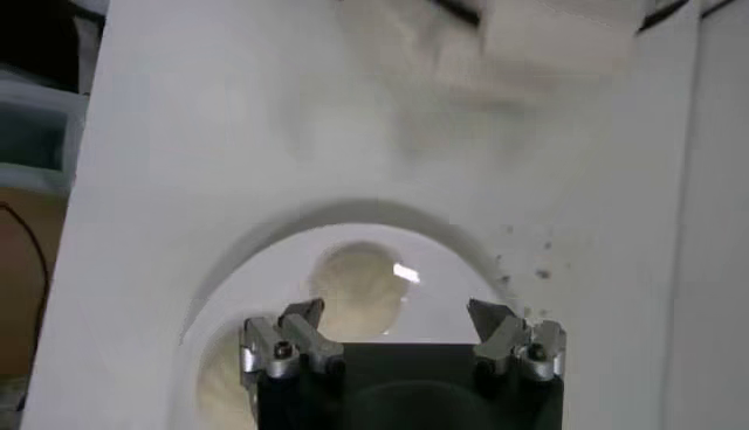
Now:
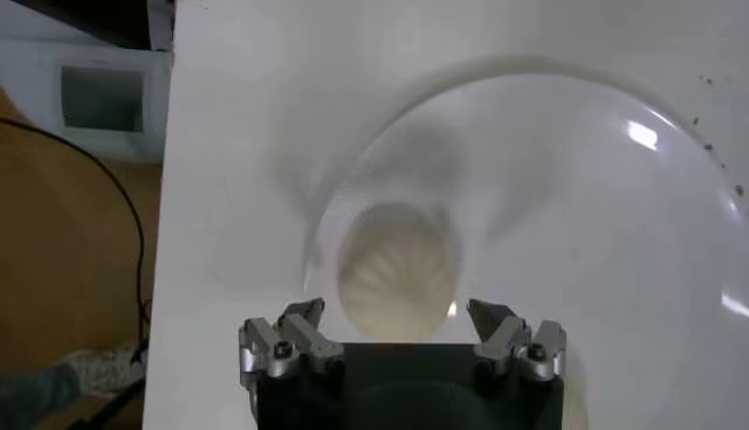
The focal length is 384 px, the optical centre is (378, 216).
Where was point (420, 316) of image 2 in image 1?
hidden
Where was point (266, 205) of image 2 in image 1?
[148, 300]
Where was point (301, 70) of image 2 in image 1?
[189, 188]
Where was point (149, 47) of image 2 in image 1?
[76, 90]
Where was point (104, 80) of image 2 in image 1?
[24, 115]
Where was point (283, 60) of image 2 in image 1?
[174, 178]
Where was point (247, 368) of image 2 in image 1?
on the gripper
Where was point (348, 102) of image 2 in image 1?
[228, 217]
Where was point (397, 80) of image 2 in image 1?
[271, 201]
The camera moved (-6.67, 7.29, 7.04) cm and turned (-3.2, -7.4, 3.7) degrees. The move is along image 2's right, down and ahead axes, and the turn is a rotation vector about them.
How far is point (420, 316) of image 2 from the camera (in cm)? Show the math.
In image 1: hidden, so can't triangulate
Depth by eye ≈ 28.2 cm
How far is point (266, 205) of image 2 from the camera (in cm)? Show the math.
In image 1: (148, 300)
Lens distortion: small
With the camera's turn undone = (148, 300) rotated by (3.2, 7.4, -3.7) degrees = (218, 285)
Shift in y = 285 − 205 = 80 px
Pixels from centre = 285 − 216 = 69 px
Depth = (focal length × move down − pixels from centre × move ahead) / shift = (384 × 7.29 − 69 × 7.04) / 80 = (2799.36 − 485.76) / 80 = 2313.6 / 80 = 28.9 cm
